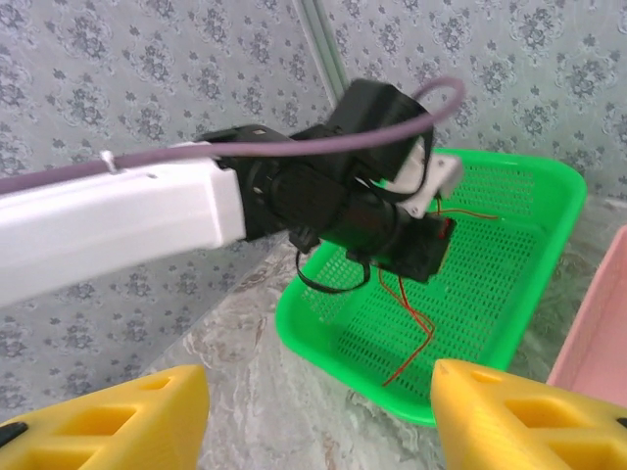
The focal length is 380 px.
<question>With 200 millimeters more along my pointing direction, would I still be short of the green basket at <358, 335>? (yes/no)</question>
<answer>Yes</answer>
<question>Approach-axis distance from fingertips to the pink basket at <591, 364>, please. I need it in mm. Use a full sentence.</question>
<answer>The along-axis distance from the fingertips to the pink basket at <591, 364> works out to 227 millimeters.</answer>
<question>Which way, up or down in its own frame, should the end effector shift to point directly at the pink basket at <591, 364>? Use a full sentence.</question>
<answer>In the gripper's frame, pointing straight at the pink basket at <591, 364> requires the gripper to move down.</answer>
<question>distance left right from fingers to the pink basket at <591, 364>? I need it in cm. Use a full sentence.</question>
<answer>The left/right gap between the gripper fingers and the pink basket at <591, 364> measures 28.6 centimeters right.</answer>
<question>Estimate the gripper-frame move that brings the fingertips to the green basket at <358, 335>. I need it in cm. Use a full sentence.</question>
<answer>The TCP reaches the green basket at <358, 335> after a tool-frame translation of 5.9 centimeters right, 27.0 centimeters down and 34.0 centimeters forward.</answer>
